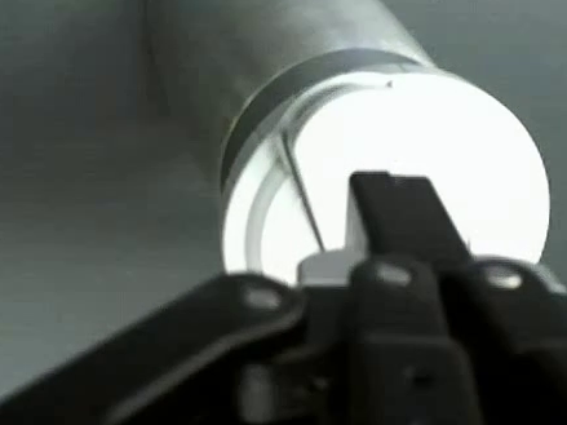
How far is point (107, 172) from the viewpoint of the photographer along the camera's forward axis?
0.479 metres

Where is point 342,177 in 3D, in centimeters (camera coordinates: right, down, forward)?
(1.4, -0.9, 23.1)

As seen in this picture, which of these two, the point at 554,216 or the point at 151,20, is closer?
the point at 151,20

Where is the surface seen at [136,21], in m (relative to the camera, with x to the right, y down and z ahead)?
(-0.071, -0.092, 0.447)

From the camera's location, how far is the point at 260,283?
0.124 meters

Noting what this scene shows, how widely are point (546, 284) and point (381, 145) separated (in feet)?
0.333

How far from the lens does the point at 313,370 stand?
0.125 meters

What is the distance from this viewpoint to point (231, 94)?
282 mm

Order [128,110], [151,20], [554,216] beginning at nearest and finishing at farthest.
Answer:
[151,20]
[128,110]
[554,216]

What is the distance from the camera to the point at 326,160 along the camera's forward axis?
23.0 cm

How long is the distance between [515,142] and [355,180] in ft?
0.281

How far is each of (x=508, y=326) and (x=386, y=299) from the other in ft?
0.050

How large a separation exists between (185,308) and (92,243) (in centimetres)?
38.6

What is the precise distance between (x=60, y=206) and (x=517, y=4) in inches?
10.04

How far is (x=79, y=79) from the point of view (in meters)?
0.454

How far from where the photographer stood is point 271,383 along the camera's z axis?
12.3 centimetres

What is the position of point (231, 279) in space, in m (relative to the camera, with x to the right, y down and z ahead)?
(-0.007, 0.009, 0.123)

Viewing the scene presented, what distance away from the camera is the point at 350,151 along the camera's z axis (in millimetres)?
230

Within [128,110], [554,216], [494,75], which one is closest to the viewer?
[128,110]

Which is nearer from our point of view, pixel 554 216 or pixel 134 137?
pixel 134 137

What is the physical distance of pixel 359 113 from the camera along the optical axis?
0.228 meters

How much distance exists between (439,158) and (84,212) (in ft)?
0.952
